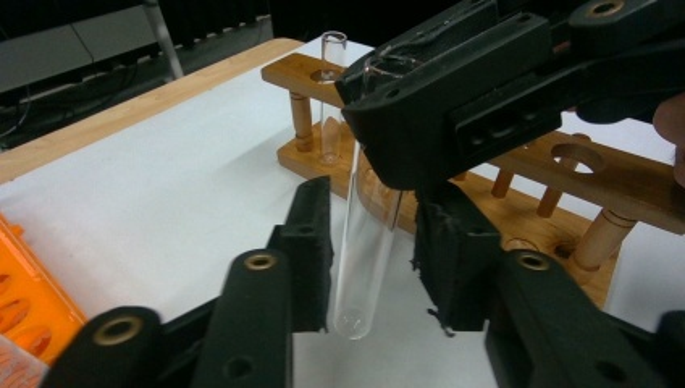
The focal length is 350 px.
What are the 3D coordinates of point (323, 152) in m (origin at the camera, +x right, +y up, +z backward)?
(-0.015, 0.033, -0.275)

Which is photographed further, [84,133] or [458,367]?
[84,133]

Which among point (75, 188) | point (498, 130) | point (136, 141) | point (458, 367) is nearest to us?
point (498, 130)

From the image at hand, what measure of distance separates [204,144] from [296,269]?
0.914 feet

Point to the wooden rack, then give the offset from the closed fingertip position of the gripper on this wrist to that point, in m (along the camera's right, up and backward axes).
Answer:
[566,173], offset (0.089, 0.017, -0.040)

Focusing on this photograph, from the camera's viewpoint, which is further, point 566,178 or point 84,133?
point 84,133

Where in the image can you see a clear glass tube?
[364,243]

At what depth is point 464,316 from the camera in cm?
8.1

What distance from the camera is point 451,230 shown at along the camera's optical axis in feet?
0.254

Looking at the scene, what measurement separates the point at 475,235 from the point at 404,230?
17.2cm

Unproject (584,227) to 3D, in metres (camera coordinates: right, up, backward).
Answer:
(0.154, -0.021, -0.223)

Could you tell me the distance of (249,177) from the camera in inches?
11.42

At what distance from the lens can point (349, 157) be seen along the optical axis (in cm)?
28.0

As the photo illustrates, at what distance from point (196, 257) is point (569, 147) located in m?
0.226

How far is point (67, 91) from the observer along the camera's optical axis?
171.8cm

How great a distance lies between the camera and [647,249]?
22.7 cm

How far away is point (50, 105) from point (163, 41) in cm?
65.0

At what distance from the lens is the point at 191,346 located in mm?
67

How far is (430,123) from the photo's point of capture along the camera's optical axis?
0.066 meters
